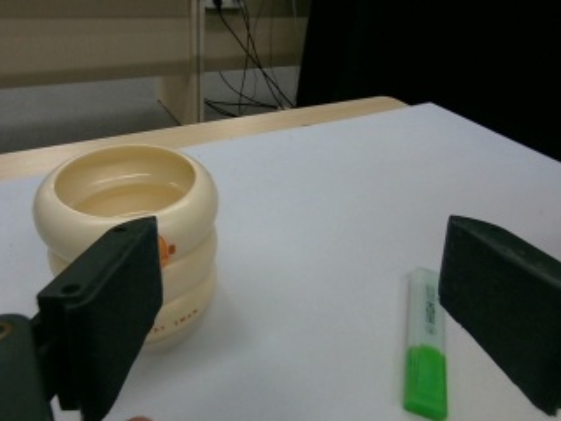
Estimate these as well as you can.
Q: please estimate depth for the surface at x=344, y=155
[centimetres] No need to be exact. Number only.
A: 49
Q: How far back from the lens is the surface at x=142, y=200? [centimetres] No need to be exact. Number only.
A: 26
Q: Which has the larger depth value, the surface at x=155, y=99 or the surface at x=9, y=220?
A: surface at x=155, y=99
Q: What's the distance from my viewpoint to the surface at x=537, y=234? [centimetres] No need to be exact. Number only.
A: 40
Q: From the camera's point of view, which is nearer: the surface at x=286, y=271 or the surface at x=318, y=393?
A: surface at x=318, y=393
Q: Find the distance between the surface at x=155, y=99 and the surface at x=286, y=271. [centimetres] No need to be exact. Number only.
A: 229
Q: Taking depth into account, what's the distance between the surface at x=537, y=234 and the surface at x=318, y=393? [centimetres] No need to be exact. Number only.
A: 31
